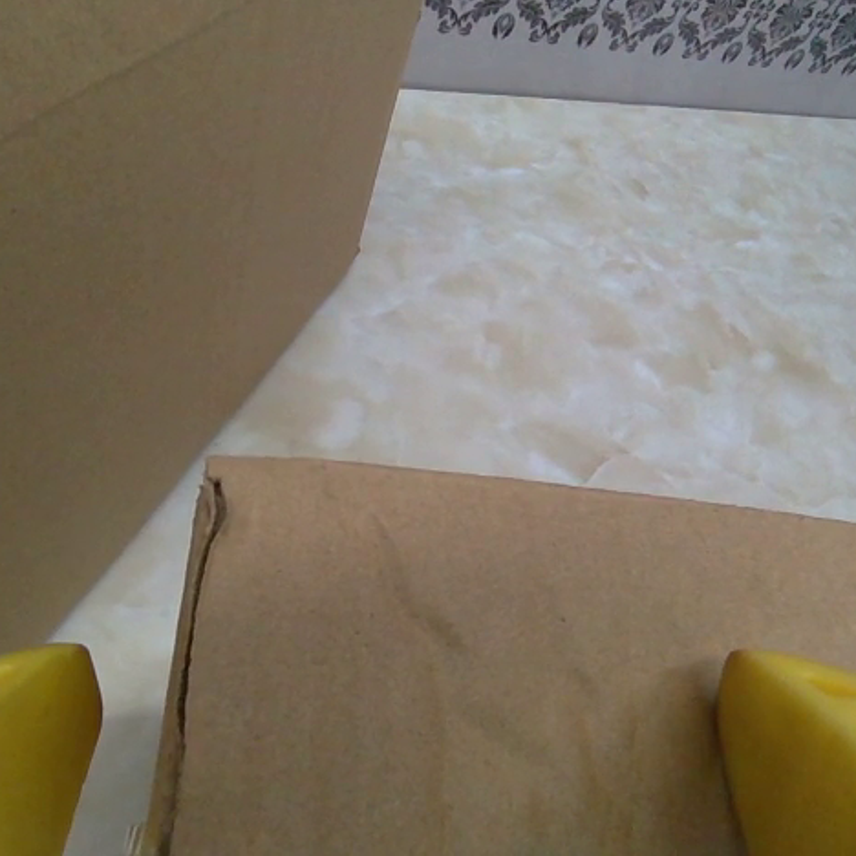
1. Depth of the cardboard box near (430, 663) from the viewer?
9.3 centimeters
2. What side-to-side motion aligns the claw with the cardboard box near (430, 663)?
Right: 0.3 centimeters
